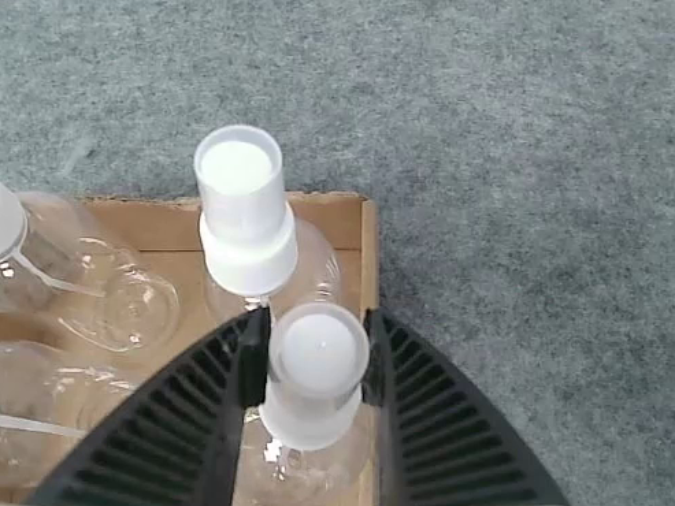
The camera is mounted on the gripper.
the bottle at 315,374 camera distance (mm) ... 123
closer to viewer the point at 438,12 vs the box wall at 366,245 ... box wall at 366,245
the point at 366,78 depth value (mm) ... 308
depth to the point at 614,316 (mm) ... 252
